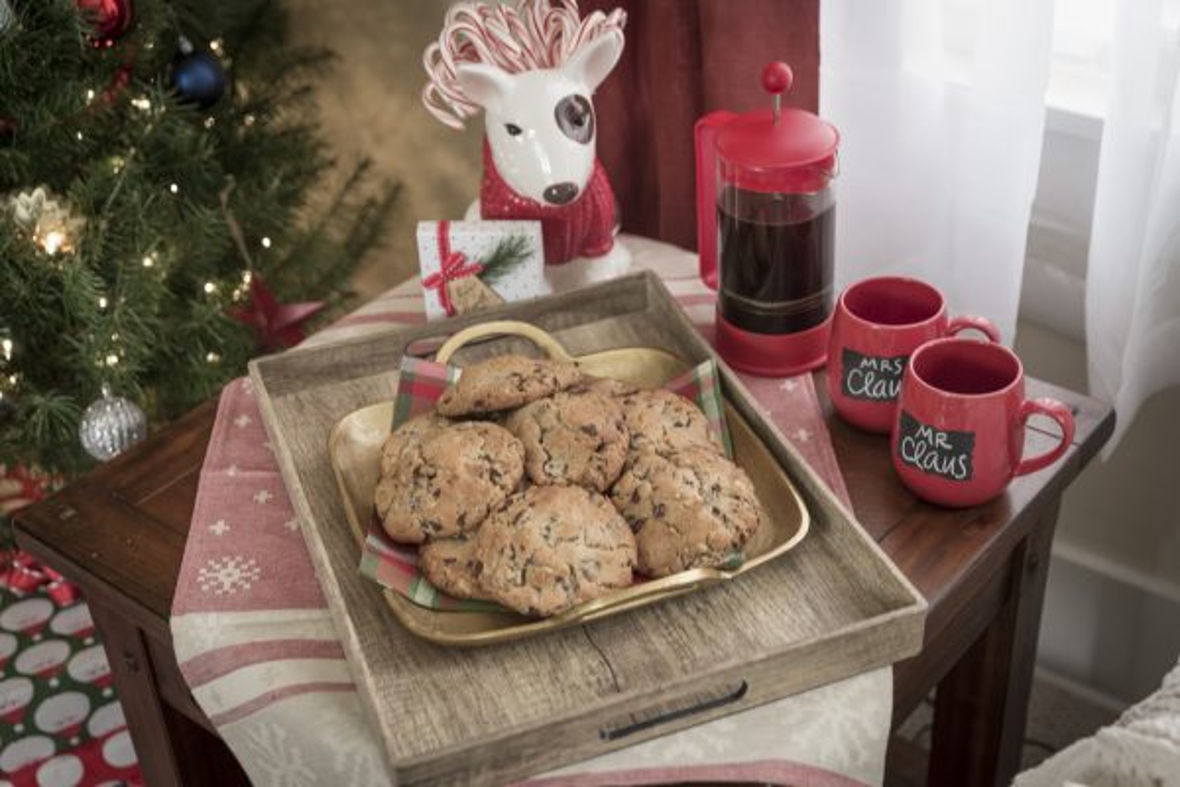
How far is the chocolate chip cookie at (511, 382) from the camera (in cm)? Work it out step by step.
Edge pixels: (438, 400), (586, 376)
Actual size ≈ 11.1 cm
Size in the image = √((586 − 438)² + (400 − 376)²) = 150 px
Focal length ≈ 1360 px
Depth = focal length × actual size / size in the image = 1360 × 11.1 / 150 = 100.6 cm
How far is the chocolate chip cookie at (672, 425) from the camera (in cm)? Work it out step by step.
Edge pixels: (620, 395), (725, 453)
Actual size ≈ 8.7 cm
Size in the image = √((725 − 620)² + (453 − 395)²) = 120 px
Depth = focal length × actual size / size in the image = 1360 × 8.7 / 120 = 98.6 cm
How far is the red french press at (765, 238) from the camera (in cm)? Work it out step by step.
Edge pixels: (771, 62), (769, 377)
Actual size ≈ 26.0 cm
Size in the image = √((771 − 769)² + (377 − 62)²) = 315 px
Depth = focal length × actual size / size in the image = 1360 × 26.0 / 315 = 112.3 cm
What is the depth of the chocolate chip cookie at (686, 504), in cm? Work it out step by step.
Edge pixels: (613, 503), (761, 503)
Actual size ≈ 9.9 cm
Size in the image = 761 − 613 = 148 px
Depth = focal length × actual size / size in the image = 1360 × 9.9 / 148 = 91.0 cm
